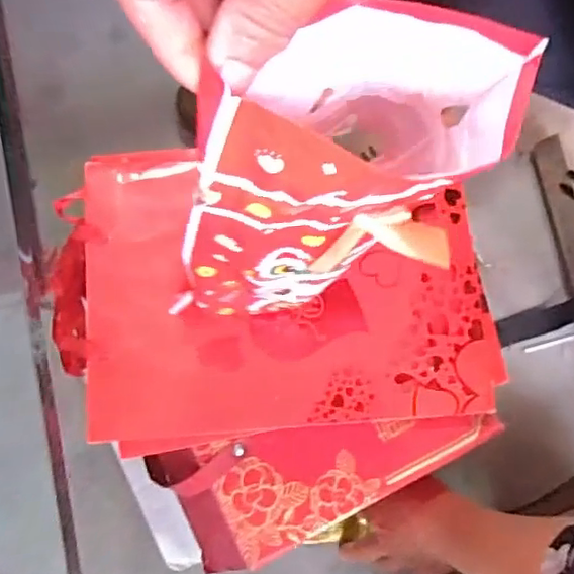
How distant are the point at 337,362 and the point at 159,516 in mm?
226

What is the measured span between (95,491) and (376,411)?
34.3 centimetres

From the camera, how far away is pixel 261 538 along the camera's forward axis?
392mm

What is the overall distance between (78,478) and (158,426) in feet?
0.85

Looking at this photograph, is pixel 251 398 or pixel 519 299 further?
pixel 519 299

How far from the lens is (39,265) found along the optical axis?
63.9 cm

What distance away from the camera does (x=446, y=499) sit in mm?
449

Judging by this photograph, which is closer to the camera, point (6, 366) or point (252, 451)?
point (252, 451)

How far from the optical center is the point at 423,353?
0.41 metres

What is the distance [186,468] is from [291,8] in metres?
0.31

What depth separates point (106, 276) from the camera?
0.40 meters

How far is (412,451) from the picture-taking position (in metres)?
0.41

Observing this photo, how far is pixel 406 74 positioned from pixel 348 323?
19.3cm

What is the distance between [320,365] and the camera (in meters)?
0.41

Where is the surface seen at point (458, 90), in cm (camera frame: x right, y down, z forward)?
(7.1, -8.1, 25.1)

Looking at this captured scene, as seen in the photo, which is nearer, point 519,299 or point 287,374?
point 287,374

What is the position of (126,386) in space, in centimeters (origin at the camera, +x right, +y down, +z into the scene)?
(-10.3, 6.4, 39.2)

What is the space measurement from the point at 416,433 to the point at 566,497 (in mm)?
215

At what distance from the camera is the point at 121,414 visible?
38.8 centimetres

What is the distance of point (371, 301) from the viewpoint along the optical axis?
416mm

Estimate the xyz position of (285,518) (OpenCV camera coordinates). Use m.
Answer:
(-0.001, 0.151, 0.395)
